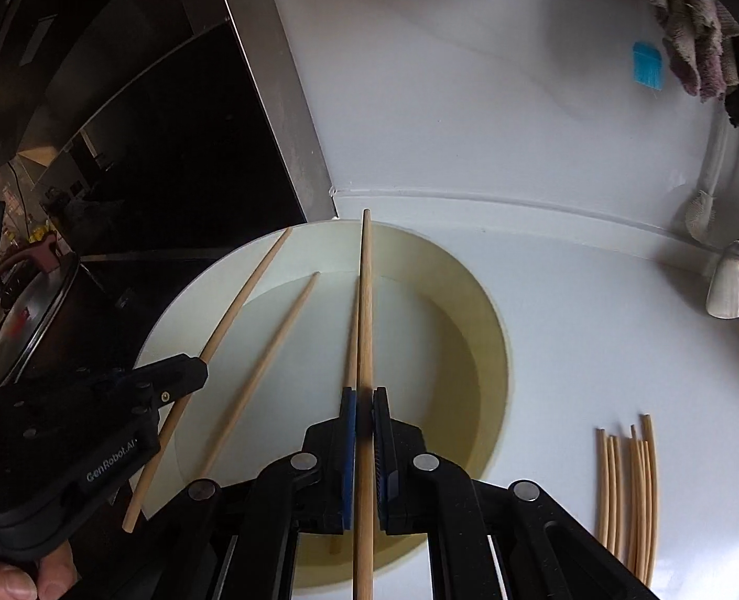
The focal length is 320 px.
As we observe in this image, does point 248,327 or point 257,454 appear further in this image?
point 248,327

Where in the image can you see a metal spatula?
[730, 288]

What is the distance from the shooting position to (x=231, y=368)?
0.265m

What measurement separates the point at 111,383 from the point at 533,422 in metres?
0.278

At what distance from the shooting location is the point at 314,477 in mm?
72

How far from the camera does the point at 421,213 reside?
0.382 metres

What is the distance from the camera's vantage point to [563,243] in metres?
0.331

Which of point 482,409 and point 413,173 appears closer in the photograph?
point 482,409

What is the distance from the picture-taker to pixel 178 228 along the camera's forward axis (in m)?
0.421

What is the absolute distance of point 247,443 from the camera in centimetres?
21.5

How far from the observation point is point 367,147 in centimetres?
34.7

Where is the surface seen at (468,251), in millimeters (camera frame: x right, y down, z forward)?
(110, -55, 346)

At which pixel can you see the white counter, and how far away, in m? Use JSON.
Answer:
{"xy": [596, 345], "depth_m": 0.241}

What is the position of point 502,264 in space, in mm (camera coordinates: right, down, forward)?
(143, -39, 324)

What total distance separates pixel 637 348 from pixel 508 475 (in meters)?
0.181

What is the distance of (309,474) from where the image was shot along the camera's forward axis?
0.232 ft

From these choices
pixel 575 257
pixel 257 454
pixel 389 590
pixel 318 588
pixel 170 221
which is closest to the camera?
pixel 318 588

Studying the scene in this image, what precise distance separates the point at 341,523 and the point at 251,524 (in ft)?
0.073

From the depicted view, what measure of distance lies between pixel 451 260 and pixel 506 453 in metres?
0.148
